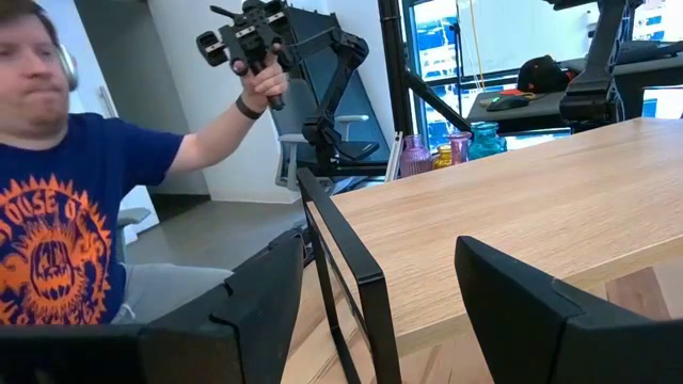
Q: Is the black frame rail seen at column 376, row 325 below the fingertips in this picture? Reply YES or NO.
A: YES.
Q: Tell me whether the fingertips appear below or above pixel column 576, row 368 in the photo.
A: In the photo, the fingertips are above pixel column 576, row 368.
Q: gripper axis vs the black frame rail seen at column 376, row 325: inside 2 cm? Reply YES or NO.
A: NO
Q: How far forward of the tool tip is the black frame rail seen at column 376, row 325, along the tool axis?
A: Looking down the gripper's axis, the fingertips are behind the black frame rail seen at column 376, row 325 by 1.2 cm.
